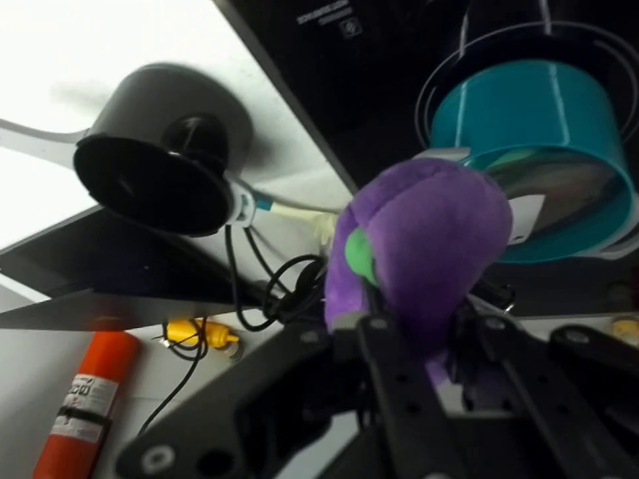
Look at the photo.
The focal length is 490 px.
What's the range from the camera to the black pot at (x=188, y=106), in mm?
336 mm

Relative to the camera, is pixel (x=211, y=377) farther off than pixel (x=199, y=275)?
Yes

More than 400 mm between the camera and pixel (x=25, y=281)?
Yes

I need to know: is pixel (x=430, y=245) over 65 mm from the camera?
Yes

Please identify which of pixel (x=46, y=185) and pixel (x=116, y=395) is nearest the camera.
Pixel (x=46, y=185)

Could you estimate how far pixel (x=496, y=321) is from the camera, in mm?
128 mm

